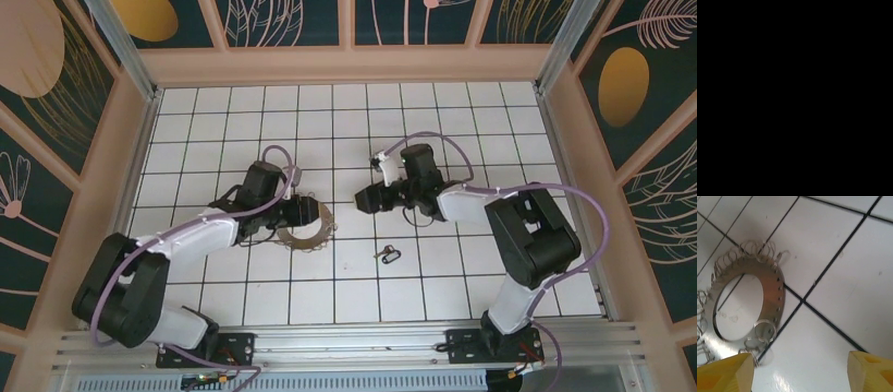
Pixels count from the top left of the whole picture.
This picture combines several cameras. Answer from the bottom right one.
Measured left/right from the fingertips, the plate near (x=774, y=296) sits 2.5 cm to the left.
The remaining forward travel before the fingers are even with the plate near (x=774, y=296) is 10.8 cm.
